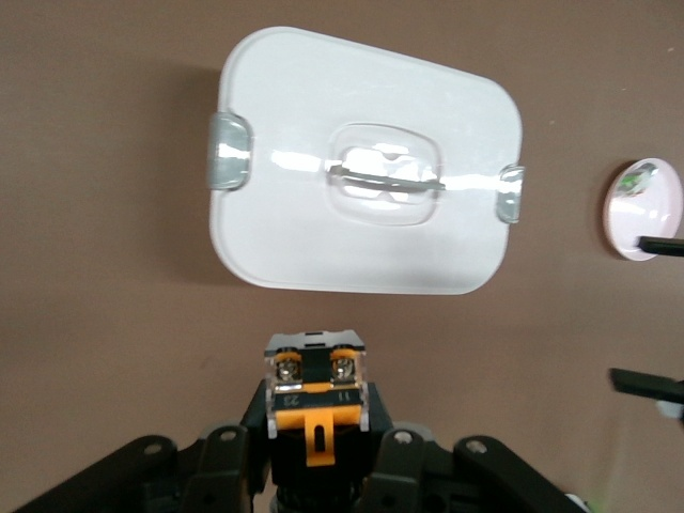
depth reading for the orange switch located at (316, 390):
116 millimeters
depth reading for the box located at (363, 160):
403 millimeters
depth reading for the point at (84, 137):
452 millimeters
